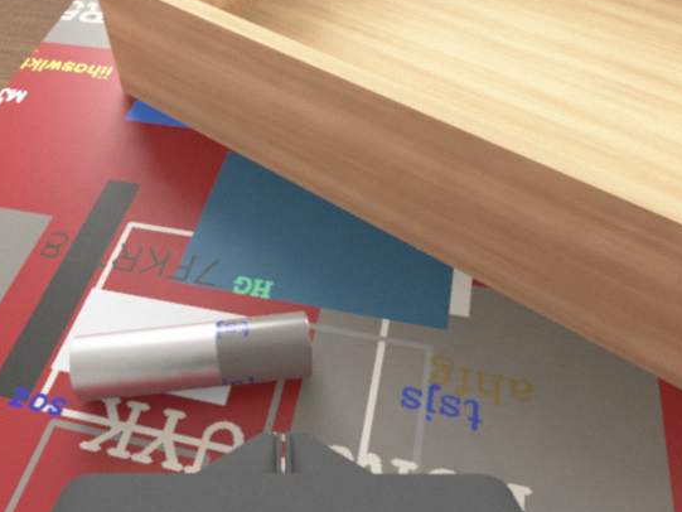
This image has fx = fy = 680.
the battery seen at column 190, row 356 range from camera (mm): 178
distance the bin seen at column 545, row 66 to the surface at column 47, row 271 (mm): 210
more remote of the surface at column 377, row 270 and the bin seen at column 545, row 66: bin seen at column 545, row 66
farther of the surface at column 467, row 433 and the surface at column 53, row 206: surface at column 53, row 206
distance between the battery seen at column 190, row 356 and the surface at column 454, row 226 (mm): 88
